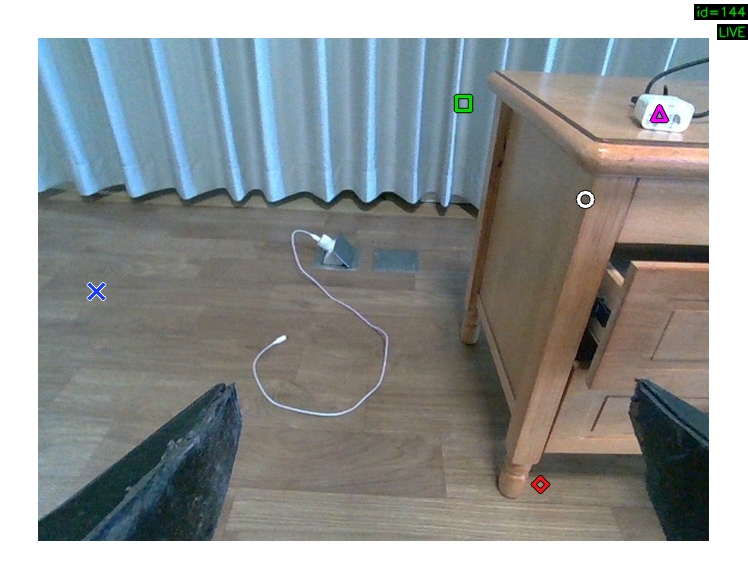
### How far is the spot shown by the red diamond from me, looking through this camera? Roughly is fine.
69 cm, roughly.

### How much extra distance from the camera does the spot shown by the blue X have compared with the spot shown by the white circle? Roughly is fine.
74 cm.

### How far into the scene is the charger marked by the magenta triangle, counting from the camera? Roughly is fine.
Looks like 41 cm.

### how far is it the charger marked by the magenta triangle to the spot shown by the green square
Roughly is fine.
That's roughly 111 cm.

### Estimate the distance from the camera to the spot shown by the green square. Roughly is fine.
It's roughly 145 cm from the lens.

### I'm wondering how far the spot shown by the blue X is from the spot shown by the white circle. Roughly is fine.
I'd say 114 cm.

